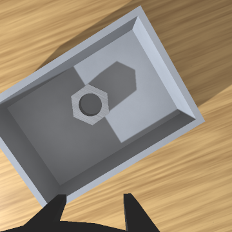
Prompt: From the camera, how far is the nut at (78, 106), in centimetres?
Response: 23.8 centimetres

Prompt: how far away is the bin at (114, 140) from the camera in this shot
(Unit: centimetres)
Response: 26.5 centimetres

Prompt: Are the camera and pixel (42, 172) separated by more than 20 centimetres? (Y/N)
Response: Y

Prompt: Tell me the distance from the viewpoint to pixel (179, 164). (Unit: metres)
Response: 0.274 metres

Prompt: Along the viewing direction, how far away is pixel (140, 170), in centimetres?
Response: 27.4 centimetres

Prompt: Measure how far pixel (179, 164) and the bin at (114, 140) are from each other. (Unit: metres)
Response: 0.086 metres

